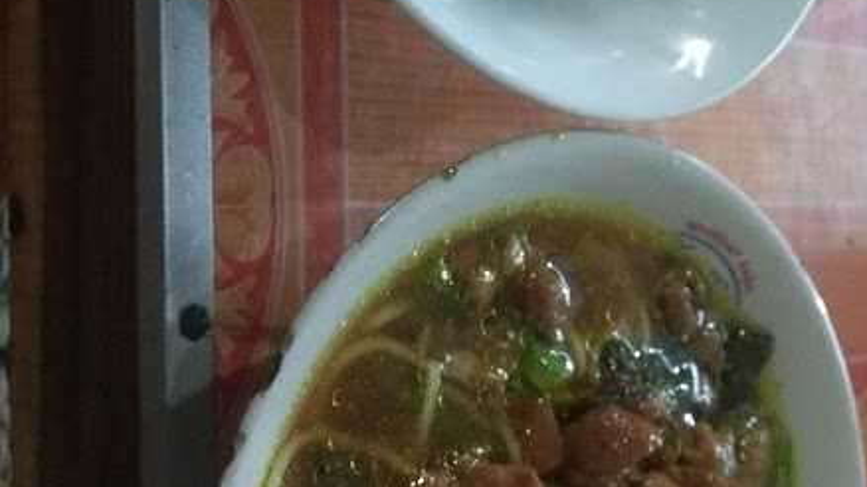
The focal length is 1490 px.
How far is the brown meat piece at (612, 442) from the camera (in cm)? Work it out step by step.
Endpoints: (565, 442), (659, 442)
Physical size ≈ 2.0 cm
Size in pixels = 659 - 565 = 94 px
Distance = focal length * physical size / size in pixels = 1490 * 2.0 / 94 = 31.7 cm
